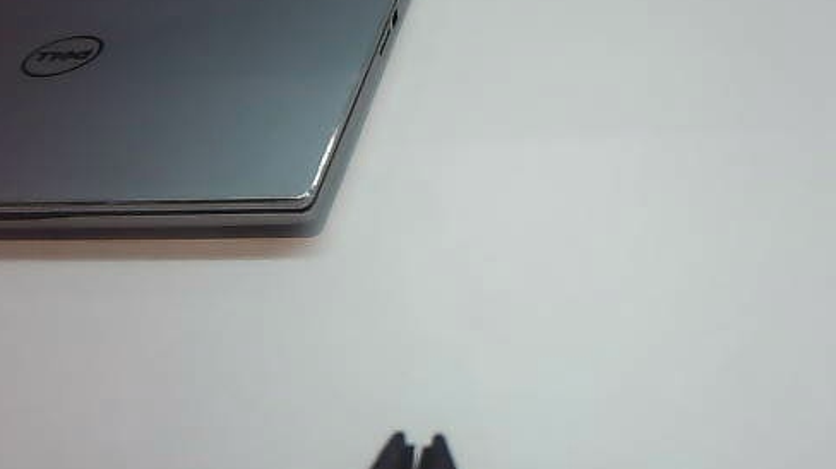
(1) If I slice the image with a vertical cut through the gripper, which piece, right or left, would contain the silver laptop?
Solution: left
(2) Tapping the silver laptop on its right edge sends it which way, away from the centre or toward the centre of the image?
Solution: away from the centre
